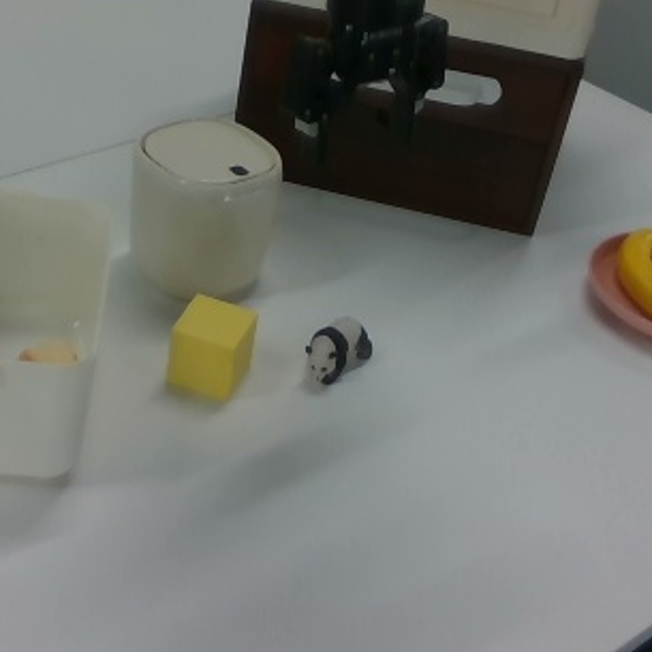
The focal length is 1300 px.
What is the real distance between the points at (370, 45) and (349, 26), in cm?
2.9
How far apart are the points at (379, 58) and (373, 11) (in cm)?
5.5
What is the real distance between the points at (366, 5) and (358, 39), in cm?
3.4
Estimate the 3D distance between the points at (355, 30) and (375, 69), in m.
0.04
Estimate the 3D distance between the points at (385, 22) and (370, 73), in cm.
5.6
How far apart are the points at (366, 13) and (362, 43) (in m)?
0.03
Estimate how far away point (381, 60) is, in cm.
100.2
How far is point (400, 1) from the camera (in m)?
0.95
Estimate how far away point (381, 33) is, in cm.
99.0
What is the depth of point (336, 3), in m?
0.97
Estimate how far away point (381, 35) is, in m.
0.99
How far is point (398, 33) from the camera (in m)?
1.00
